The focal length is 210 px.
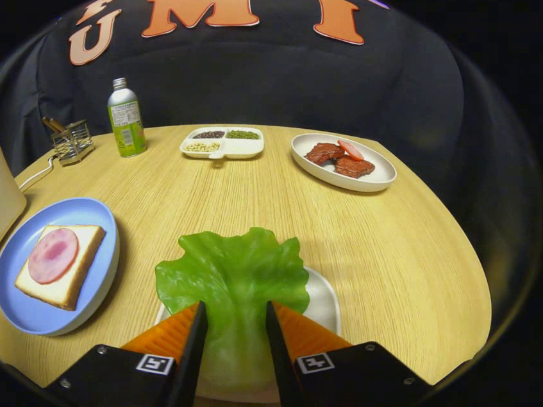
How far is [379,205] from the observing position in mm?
292

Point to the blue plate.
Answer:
(36, 315)

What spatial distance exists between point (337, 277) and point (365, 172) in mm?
241

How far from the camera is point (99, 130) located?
60.5 centimetres

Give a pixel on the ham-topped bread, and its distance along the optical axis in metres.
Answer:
(59, 265), 0.112 metres

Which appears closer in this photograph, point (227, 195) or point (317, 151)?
point (227, 195)

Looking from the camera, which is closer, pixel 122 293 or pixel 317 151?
pixel 122 293

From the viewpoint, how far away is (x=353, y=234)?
0.776 feet

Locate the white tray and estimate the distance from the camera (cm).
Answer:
[324, 302], 14.9 cm

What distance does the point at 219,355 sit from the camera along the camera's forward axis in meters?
0.096

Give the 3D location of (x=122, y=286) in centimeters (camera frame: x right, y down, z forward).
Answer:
(-13.4, 8.7, 14.2)

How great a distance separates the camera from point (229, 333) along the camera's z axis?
111 millimetres

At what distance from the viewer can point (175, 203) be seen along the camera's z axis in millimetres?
250

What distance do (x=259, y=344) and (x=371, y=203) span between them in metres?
0.267

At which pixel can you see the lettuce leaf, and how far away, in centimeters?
[234, 276], 14.7 centimeters

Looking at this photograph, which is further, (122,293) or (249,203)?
(249,203)

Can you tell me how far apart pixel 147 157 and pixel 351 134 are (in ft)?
1.976

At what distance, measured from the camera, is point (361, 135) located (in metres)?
0.630

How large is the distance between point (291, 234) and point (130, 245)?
17.7 cm

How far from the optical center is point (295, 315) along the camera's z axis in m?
0.114

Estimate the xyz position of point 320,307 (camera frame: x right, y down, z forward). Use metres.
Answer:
(0.043, 0.093, 0.147)
